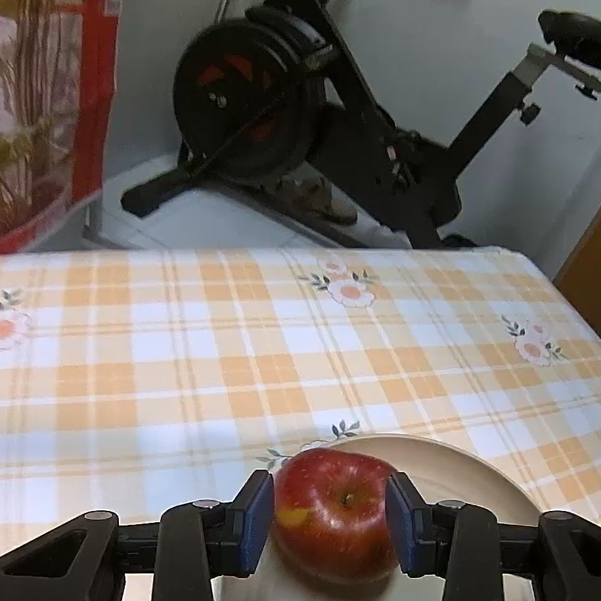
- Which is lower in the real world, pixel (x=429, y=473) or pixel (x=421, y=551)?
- Pixel (x=429, y=473).
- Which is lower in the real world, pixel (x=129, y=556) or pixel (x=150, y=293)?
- Pixel (x=150, y=293).
